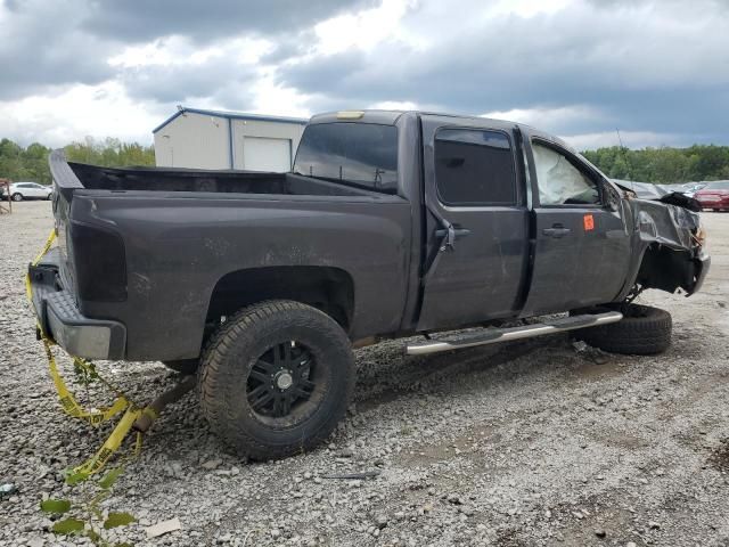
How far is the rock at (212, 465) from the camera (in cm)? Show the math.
Edge pixels: (201, 468), (223, 461)
True span ~ 12.5 cm
Span in pixels = sqrt((223 - 201)**2 + (468 - 461)**2) = 23 px
Focal length ~ 600 px
Depth = focal length * true span / span in pixels = 600 * 12.5 / 23 = 326.1 cm
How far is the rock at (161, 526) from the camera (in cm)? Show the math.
Edge pixels: (146, 533), (180, 522)
True span ~ 16.5 cm
Span in pixels = sqrt((180 - 146)**2 + (533 - 522)**2) = 36 px
Depth = focal length * true span / span in pixels = 600 * 16.5 / 36 = 275.0 cm
